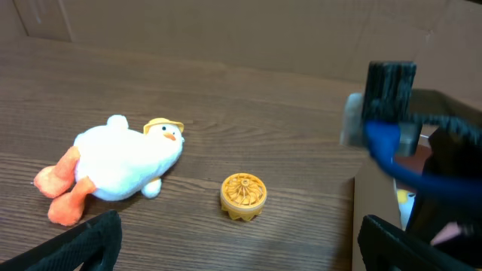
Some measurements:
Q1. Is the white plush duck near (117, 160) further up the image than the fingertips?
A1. yes

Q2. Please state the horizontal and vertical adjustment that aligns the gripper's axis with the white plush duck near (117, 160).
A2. left: 11.9 centimeters; down: 5.3 centimeters

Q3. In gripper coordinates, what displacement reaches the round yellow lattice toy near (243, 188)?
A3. right: 0.2 centimeters; down: 10.1 centimeters; forward: 15.0 centimeters

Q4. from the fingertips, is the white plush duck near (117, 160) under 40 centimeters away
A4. yes

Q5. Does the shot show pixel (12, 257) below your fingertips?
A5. yes

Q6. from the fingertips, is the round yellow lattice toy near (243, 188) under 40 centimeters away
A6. yes

